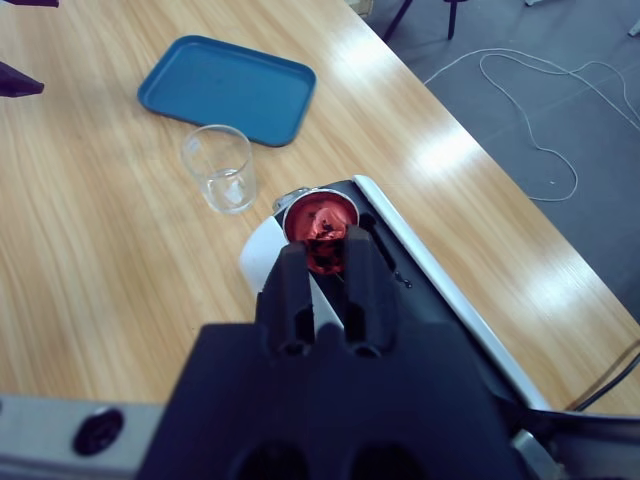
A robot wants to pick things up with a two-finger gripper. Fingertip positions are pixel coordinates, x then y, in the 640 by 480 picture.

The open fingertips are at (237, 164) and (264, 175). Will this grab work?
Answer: Yes

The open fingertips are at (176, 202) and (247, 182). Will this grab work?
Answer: No

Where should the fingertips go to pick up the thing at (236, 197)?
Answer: [[190, 170], [236, 214]]

